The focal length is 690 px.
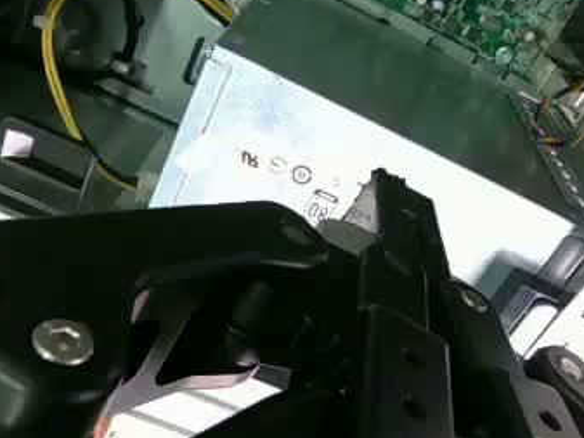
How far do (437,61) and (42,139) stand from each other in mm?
184

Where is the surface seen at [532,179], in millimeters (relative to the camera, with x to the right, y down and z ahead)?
(85, -14, 239)

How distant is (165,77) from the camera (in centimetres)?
37.4

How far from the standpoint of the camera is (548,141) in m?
0.278

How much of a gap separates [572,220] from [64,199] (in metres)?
0.171

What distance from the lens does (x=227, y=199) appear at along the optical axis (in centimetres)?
23.0

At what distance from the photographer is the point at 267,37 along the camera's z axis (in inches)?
9.26

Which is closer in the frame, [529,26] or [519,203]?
[519,203]

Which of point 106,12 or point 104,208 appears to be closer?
point 104,208

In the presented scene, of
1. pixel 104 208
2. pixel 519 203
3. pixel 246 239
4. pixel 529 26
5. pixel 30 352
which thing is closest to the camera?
pixel 30 352

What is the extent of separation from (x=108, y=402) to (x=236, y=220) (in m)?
0.045

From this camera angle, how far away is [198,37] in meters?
0.362

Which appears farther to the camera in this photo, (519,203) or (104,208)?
(104,208)

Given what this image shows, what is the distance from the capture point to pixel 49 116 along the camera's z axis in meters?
0.327

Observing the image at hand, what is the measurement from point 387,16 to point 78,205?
18.3 centimetres

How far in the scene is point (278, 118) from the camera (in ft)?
0.705

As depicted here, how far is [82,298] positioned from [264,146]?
0.140m

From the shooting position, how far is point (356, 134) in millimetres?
215

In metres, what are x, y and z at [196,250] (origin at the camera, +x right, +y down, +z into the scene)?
(-0.014, 0.005, 0.104)

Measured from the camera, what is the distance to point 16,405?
7.1 cm

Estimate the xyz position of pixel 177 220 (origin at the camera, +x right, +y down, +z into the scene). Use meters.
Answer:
(-0.018, 0.000, 0.109)

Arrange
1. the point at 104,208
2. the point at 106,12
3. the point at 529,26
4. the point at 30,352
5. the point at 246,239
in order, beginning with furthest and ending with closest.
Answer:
the point at 106,12 > the point at 529,26 > the point at 104,208 > the point at 246,239 > the point at 30,352

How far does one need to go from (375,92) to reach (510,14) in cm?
13.0
